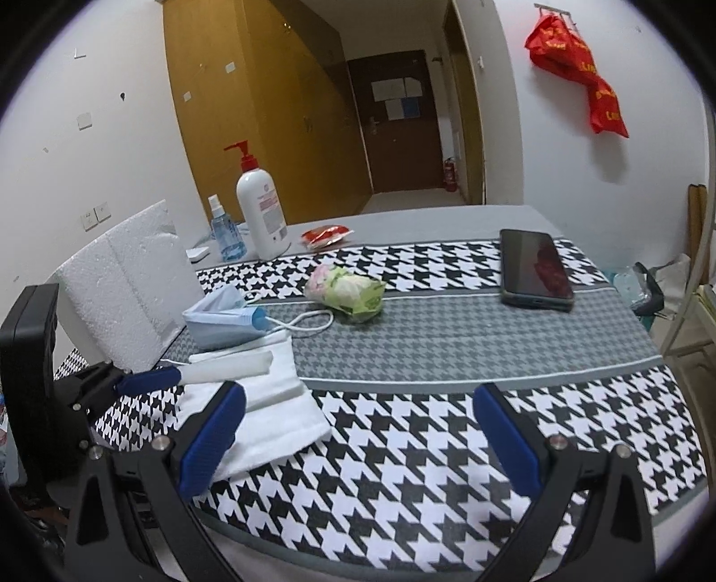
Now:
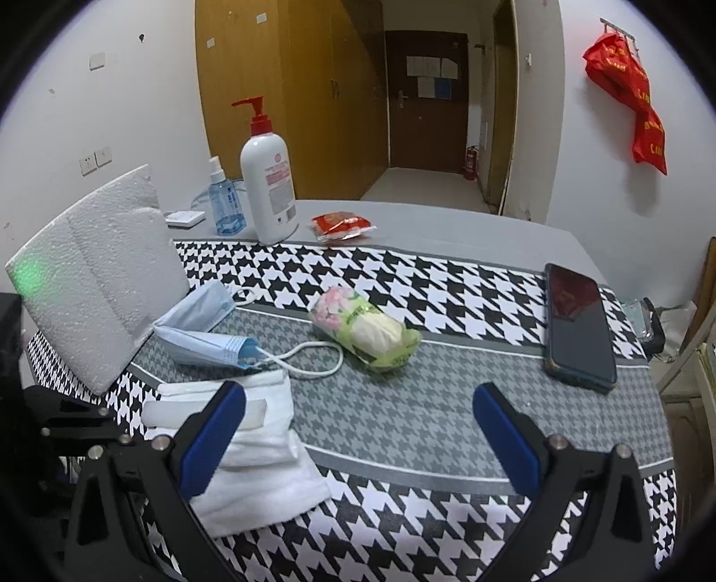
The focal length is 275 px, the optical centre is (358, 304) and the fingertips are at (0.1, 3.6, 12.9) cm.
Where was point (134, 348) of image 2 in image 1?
[162, 347]
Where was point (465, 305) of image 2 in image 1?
[429, 271]
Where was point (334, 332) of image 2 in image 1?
[323, 297]
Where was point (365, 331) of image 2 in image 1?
[344, 287]
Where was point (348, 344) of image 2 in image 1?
[335, 303]
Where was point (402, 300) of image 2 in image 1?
[377, 276]
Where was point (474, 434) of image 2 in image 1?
[444, 351]
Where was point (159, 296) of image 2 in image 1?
[181, 304]
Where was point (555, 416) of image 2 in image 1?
[517, 331]
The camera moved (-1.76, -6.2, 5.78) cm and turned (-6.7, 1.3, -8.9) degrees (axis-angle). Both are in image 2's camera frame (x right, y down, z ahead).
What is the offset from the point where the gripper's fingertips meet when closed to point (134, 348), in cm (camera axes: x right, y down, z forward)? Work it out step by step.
In image 1: (162, 347)
Lens distortion: too large to triangulate
Estimated depth: about 20.9 cm
Right of the camera: about -23.0 cm
Down from the camera: about 4.4 cm
From the fingertips = (right, down, depth) - fingertips = (-23.0, 4.4, 20.9) - (0.1, 3.6, 12.9) = (-23.1, 0.8, 8.0) cm
If I closed now, would that point be between the fingertips? no
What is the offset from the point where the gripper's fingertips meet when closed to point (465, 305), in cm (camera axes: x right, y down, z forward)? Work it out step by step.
In image 1: (429, 271)
Lens distortion: small
Without the rotation = (429, 271) rotated by (6.7, -1.3, 8.9) degrees = (430, 249)
Disparity in y = 249 - 305 = -56 px
Pixels from centre = 249 - 304 = -55 px
Depth = (focal length * move down - pixels from centre * move ahead) / disparity = (275 * (-6.2) - (-55) * 5.78) / (-56) = (-1705 - (-317.9)) / (-56) = -1387.1 / (-56) = 24.8 cm
Right of the camera: about 10.2 cm
Down from the camera: about 0.1 cm
From the fingertips = (right, down, depth) - fingertips = (10.2, 0.1, 24.8) - (0.1, 3.6, 12.9) = (10.1, -3.5, 11.9) cm
If I closed now, would that point be between the fingertips? no
